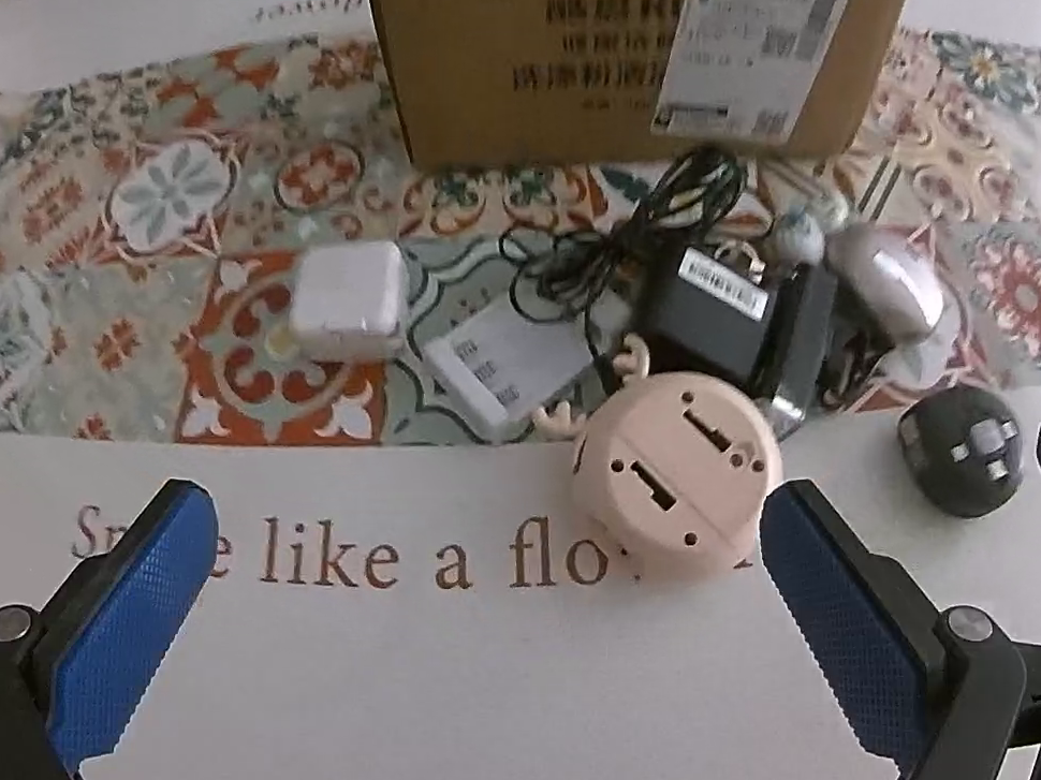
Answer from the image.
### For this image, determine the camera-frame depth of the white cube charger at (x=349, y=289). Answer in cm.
25.8 centimetres

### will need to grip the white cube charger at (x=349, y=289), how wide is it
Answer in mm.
46 millimetres

